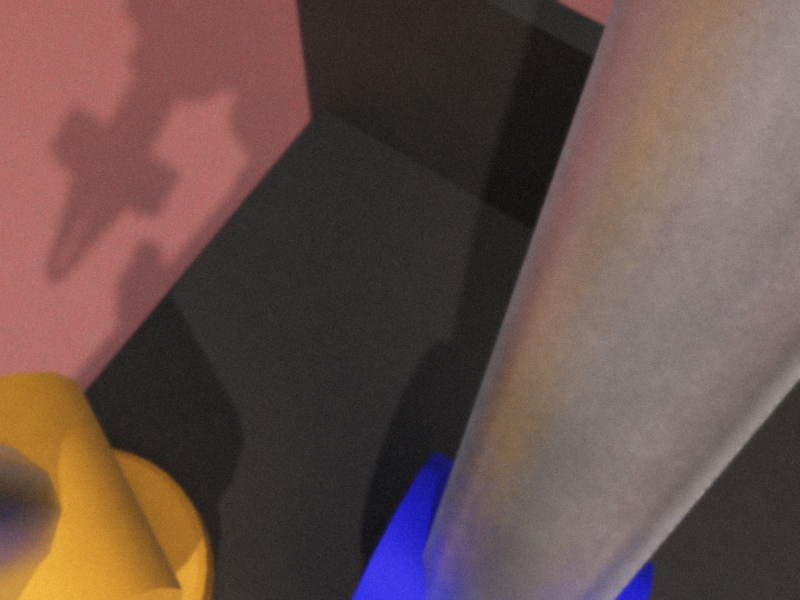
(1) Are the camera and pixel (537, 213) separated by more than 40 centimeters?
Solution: Yes.
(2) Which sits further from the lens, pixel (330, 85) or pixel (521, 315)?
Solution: Pixel (330, 85).
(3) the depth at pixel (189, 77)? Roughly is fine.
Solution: Roughly 187 centimeters.
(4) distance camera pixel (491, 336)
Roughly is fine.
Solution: Roughly 66 centimeters.
